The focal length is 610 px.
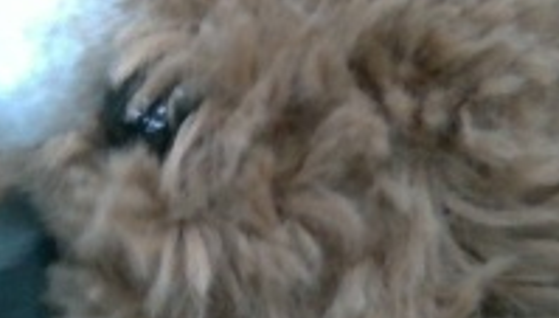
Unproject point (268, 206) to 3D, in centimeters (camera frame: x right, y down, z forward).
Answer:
(-0.1, 0.5, 6.5)

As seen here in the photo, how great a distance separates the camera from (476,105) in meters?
0.064

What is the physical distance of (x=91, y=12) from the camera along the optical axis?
0.073m

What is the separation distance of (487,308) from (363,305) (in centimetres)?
1.4

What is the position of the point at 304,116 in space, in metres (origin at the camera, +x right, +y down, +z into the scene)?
(0.003, -0.005, 0.065)

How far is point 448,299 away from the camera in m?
0.065

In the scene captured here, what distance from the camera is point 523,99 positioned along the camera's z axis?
6.4cm

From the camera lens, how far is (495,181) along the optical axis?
0.064m

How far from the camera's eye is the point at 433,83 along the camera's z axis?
6.5cm

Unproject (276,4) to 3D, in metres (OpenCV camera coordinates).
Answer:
(0.000, -0.017, 0.066)

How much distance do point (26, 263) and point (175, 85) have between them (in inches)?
1.06

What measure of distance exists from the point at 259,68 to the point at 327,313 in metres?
0.027

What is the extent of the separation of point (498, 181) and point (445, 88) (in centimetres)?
1.1

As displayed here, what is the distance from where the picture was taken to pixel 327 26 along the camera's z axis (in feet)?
0.214

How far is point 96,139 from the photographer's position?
7.2cm

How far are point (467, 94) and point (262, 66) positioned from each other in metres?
0.022

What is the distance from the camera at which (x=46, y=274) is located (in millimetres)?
73

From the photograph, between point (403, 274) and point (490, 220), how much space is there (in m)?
0.011
